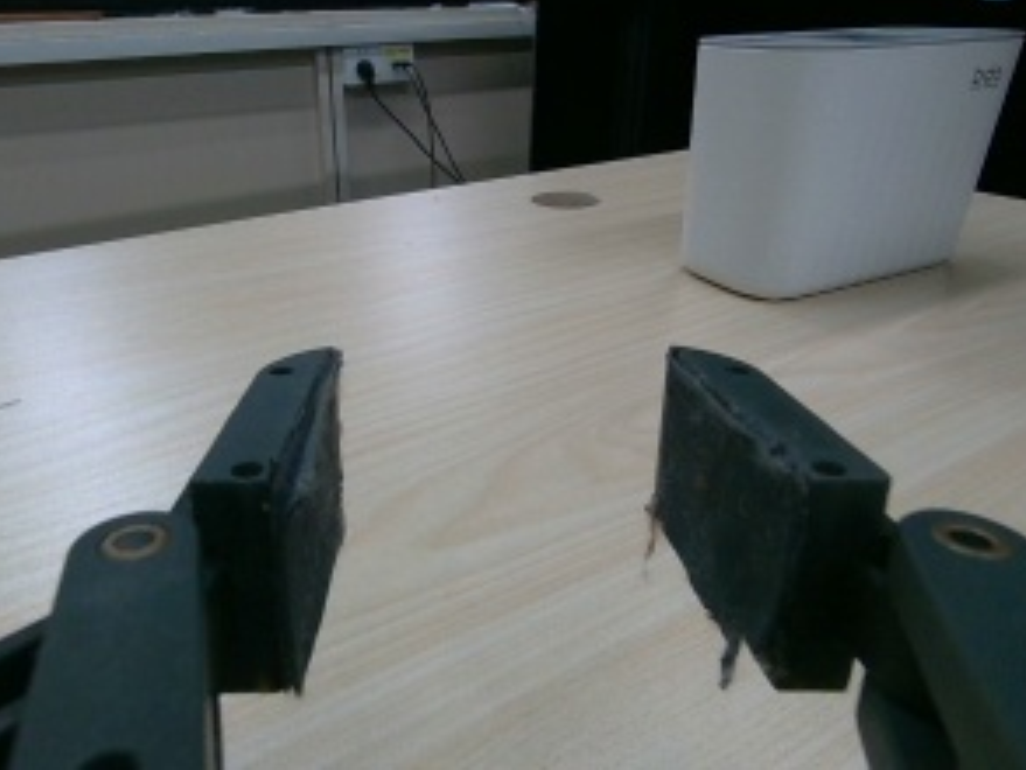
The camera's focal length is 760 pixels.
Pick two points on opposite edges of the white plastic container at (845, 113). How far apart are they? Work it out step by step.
Actual span ≈ 14.4 cm
Opposite edges: (691, 162), (982, 162)
Apparent span = 982 - 691 = 291 px
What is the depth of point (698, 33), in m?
1.277
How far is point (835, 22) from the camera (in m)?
1.033
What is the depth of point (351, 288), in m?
0.380
